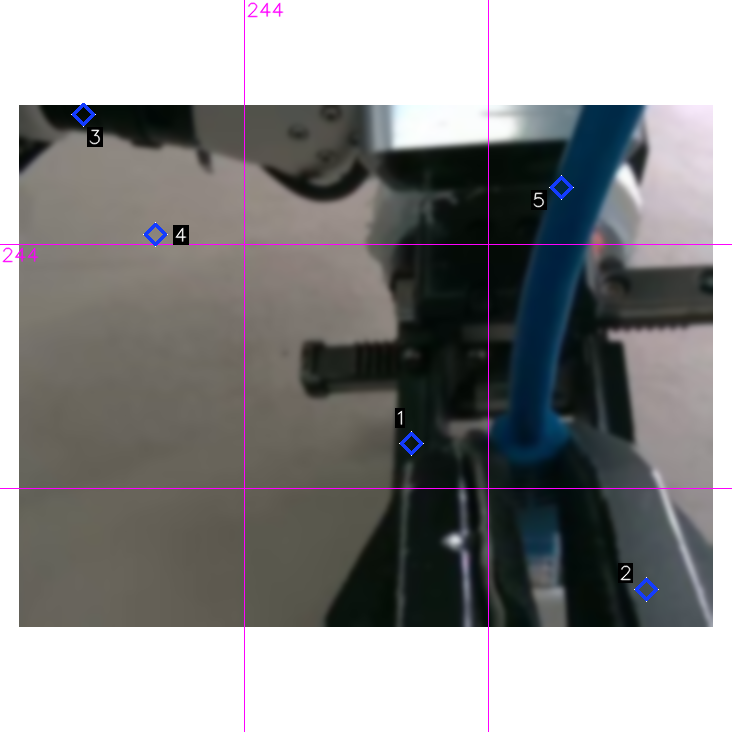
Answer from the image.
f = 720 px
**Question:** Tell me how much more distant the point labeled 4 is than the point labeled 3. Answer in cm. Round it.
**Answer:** 12 centimeters

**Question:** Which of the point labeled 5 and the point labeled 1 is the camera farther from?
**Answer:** the point labeled 1

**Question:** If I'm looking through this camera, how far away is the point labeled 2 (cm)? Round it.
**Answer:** 6 centimeters

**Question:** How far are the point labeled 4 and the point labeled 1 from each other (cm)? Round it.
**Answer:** 20 centimeters

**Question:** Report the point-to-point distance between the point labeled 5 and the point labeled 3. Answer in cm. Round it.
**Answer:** 15 centimeters

